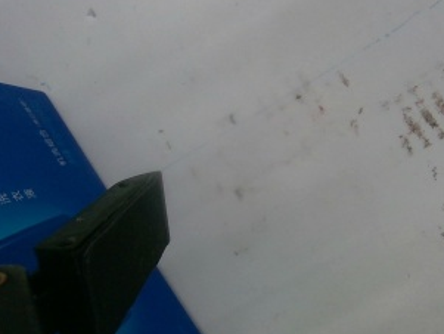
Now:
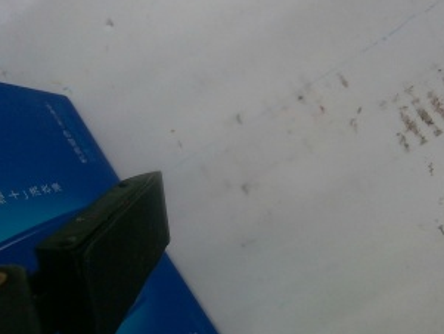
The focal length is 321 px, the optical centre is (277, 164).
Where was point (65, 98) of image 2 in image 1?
[42, 94]
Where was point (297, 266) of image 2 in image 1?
[293, 275]
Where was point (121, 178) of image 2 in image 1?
[105, 181]
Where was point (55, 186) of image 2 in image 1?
[28, 193]
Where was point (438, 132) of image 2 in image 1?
[443, 134]
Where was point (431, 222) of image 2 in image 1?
[434, 229]
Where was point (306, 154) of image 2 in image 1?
[303, 157]
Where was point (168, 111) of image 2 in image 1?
[156, 110]
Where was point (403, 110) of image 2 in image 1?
[406, 111]
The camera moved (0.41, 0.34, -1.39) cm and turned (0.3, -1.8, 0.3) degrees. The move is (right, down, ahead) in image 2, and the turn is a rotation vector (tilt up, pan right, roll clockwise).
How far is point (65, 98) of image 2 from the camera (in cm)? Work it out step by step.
Same point in image 1: (42, 94)
Lens distortion: small
Without the rotation = (42, 94) rotated by (-0.3, 1.8, -0.3) degrees = (57, 98)
Disparity in x = 57 - 65 = -8 px, too small to triangulate
Estimated depth: about 23.6 cm
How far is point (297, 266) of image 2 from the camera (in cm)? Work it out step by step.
Same point in image 1: (293, 275)
Lens distortion: small
Without the rotation = (293, 275) rotated by (-0.3, 1.8, -0.3) degrees = (304, 277)
Disparity in y = 277 - 266 = 11 px
Pixels from centre = 277 - 164 = 113 px
Depth = (focal length * move down - pixels from centre * move ahead) / disparity = (321 * 0.34 - 113 * (-1.39)) / 11 = (109.14 - (-157.07)) / 11 = 266.21 / 11 = 24.2 cm
